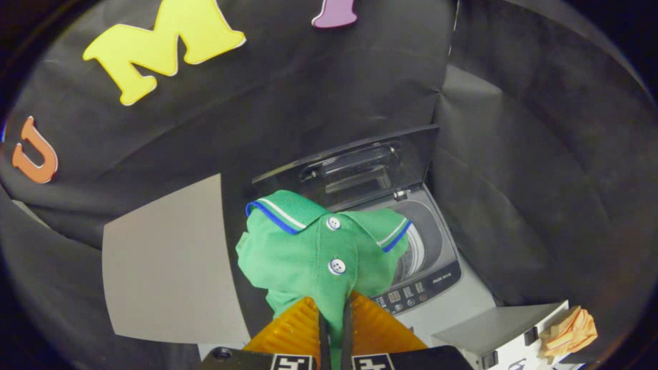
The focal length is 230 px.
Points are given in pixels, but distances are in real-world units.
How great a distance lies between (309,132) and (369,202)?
0.42 metres

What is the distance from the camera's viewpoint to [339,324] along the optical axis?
99 mm

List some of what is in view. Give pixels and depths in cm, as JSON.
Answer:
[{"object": "washing machine", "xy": [428, 266], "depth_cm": 47.7}, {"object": "green polo shirt", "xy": [317, 256], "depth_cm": 12.2}, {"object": "small square black-and-white marker", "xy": [291, 366], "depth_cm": 5.3}]

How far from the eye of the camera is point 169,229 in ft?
1.02

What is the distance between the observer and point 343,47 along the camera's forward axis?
547mm

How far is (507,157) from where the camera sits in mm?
537

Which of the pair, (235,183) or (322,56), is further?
(235,183)

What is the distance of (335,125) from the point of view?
0.84 metres

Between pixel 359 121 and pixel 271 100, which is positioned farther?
pixel 359 121

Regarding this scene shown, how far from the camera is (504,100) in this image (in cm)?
44.4

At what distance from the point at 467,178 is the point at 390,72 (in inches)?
19.85

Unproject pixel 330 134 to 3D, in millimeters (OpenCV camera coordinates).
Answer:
(3, -223, 864)

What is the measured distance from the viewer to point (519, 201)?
21.91 inches

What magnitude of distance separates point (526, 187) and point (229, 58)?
0.93 metres

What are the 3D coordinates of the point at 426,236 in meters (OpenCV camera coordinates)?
(0.248, 0.147, 0.536)

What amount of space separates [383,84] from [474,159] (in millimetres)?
420

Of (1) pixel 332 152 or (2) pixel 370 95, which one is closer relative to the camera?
(1) pixel 332 152

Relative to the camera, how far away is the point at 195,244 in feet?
0.97
